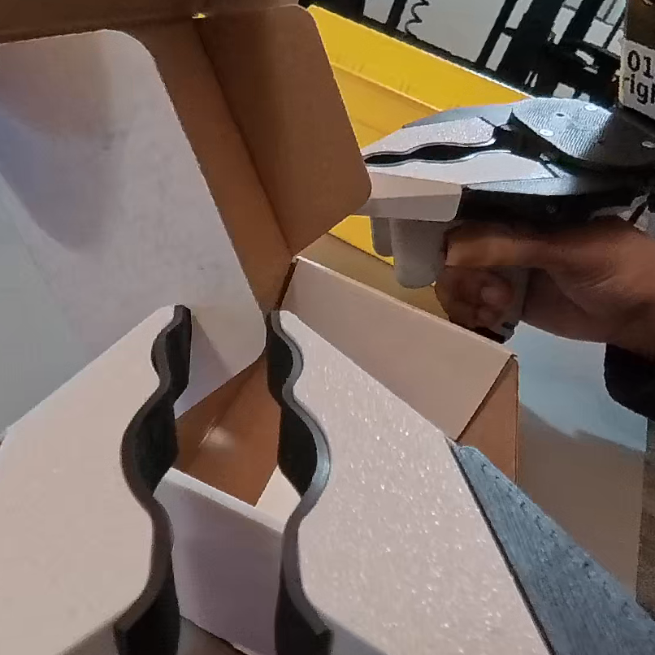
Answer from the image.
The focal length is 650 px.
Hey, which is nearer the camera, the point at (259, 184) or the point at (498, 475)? the point at (498, 475)
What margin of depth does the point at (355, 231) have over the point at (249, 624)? 285 mm
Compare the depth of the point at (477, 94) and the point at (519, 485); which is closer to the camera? the point at (519, 485)
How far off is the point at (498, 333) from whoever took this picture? 373 mm
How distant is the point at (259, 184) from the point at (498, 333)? 172 mm
